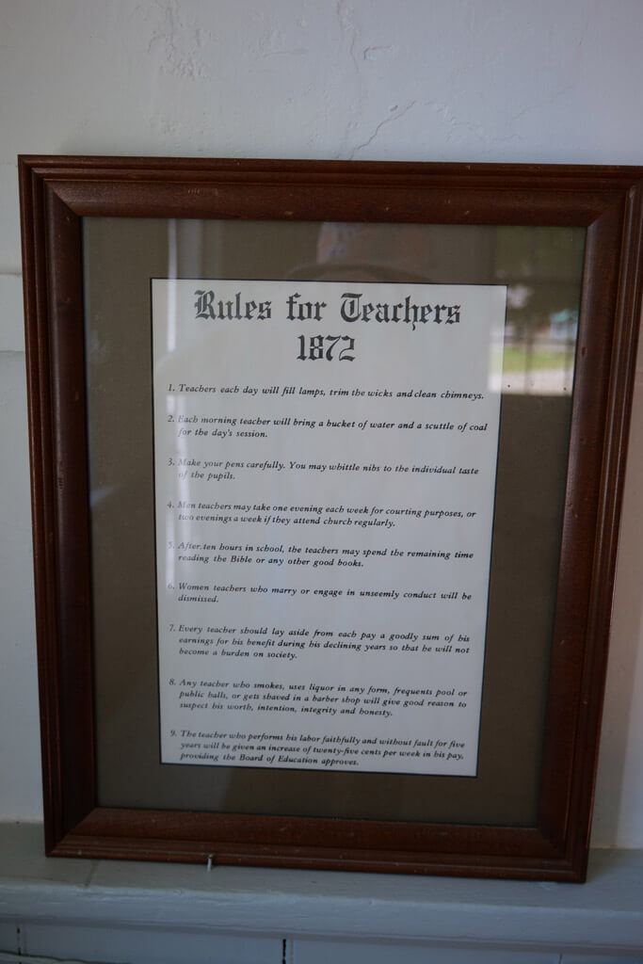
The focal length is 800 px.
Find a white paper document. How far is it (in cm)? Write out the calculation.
Pixel: (322, 522)
Edges: (322, 768), (326, 282)
Size in the image = √((326 - 322)² + (768 - 282)²) = 486 px
Actual size ≈ 27.5 cm
Depth = focal length × actual size / size in the image = 800 × 27.5 / 486 = 45.3 cm
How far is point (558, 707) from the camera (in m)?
0.456
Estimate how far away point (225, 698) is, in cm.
46.9
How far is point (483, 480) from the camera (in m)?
0.444
